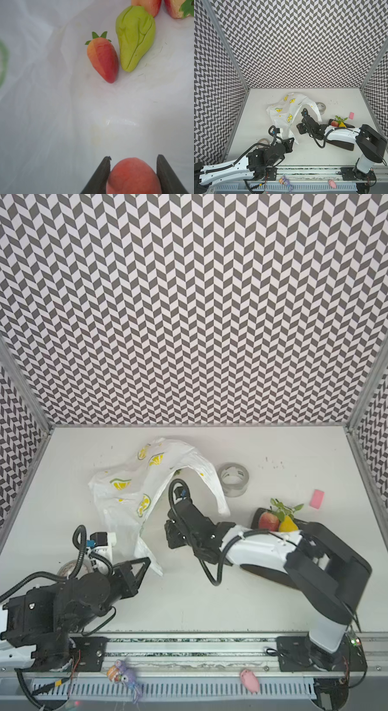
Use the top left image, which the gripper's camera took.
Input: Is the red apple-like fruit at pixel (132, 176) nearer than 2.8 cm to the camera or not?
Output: Nope
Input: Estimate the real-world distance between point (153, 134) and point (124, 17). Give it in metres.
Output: 0.171 m
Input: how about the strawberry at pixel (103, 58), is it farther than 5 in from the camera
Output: Yep
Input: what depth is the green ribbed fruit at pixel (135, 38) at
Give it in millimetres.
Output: 160 mm
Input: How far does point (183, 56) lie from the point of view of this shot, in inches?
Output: 5.8 in
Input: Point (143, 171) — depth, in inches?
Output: 2.7 in
